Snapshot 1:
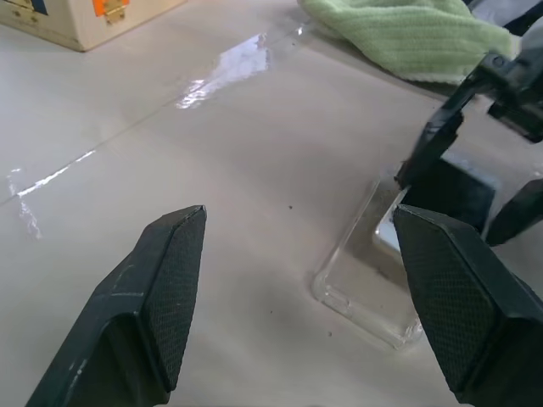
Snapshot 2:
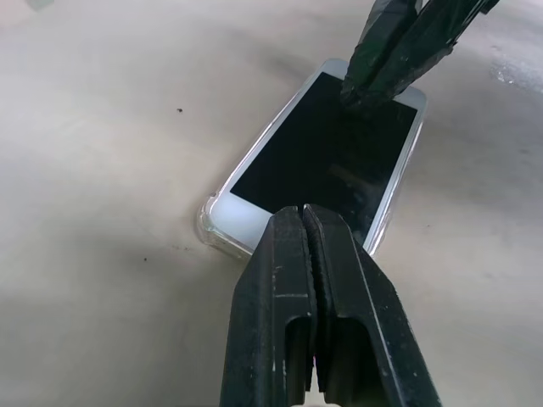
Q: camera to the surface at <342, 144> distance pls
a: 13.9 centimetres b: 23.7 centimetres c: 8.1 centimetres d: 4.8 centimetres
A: a
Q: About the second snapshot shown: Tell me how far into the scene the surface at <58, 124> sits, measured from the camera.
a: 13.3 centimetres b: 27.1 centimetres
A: a
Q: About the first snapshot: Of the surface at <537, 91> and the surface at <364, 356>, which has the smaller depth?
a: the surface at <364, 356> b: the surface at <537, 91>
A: a
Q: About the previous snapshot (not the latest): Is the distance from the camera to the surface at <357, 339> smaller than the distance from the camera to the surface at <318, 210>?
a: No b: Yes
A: b
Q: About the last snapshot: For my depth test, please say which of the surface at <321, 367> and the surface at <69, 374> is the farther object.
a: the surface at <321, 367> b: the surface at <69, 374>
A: b
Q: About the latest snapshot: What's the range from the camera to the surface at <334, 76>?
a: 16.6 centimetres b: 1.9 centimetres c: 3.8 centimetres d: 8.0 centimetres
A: a
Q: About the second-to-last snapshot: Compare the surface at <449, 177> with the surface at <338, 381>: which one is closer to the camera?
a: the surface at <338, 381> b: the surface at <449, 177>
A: a
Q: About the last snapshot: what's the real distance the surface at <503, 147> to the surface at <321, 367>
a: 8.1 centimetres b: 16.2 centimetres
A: b
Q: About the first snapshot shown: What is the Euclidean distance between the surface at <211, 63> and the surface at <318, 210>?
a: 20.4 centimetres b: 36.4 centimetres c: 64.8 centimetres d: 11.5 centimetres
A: a
